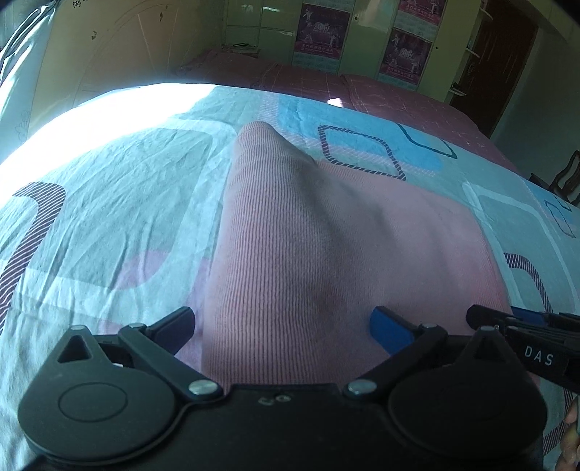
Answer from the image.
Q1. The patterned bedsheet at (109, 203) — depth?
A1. 21.0 cm

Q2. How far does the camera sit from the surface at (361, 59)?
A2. 177.8 cm

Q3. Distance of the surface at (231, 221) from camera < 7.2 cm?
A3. no

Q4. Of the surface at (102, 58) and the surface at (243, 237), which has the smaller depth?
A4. the surface at (243, 237)

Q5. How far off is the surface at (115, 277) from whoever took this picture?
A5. 17.0 cm

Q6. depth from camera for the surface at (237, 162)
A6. 20.8 cm

